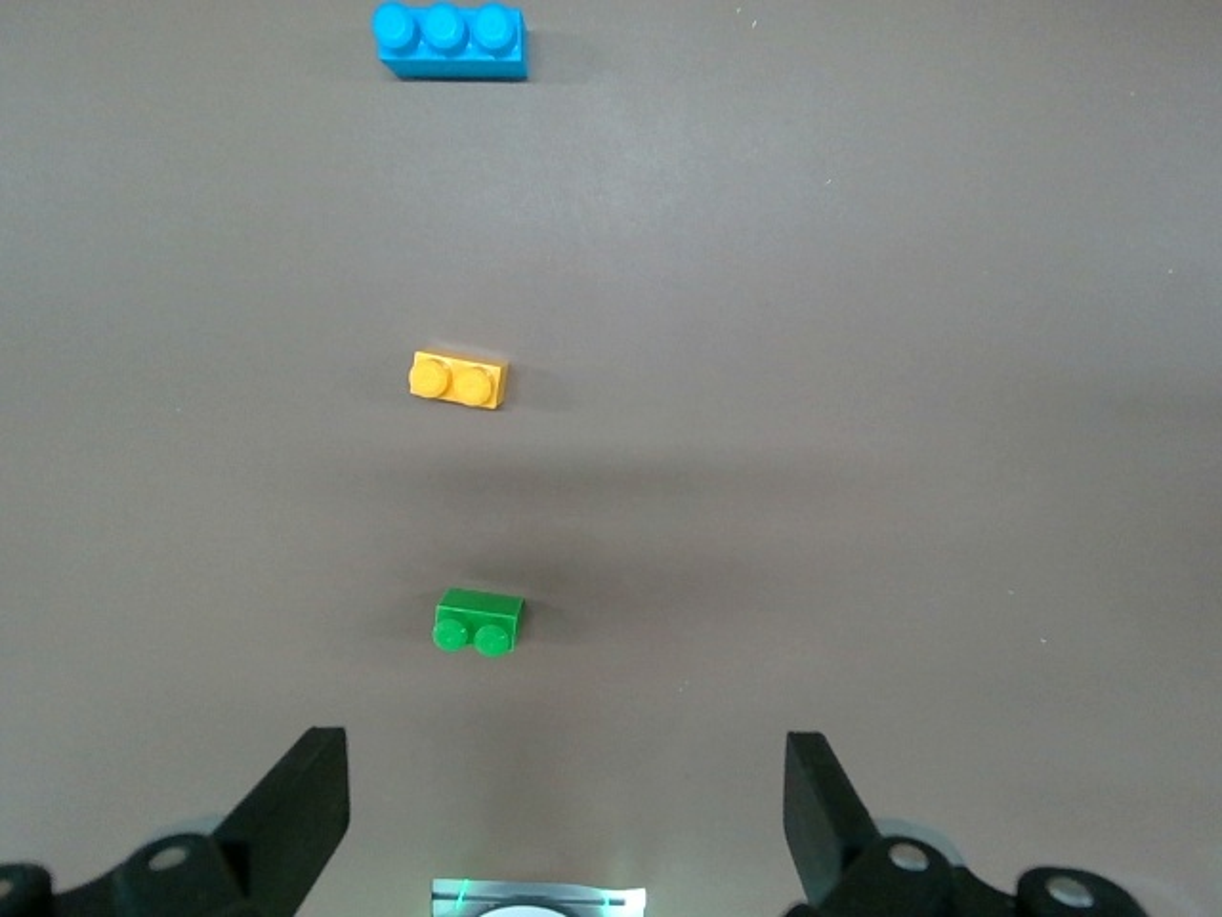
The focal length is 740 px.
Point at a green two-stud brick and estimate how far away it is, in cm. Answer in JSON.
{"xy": [478, 623], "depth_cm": 57.2}
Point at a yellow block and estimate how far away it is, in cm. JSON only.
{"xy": [459, 381], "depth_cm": 52.9}
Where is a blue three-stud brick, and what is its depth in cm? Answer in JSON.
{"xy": [451, 39], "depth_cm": 46.9}
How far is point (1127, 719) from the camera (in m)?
0.638
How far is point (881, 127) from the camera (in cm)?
52.7
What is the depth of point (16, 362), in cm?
56.6
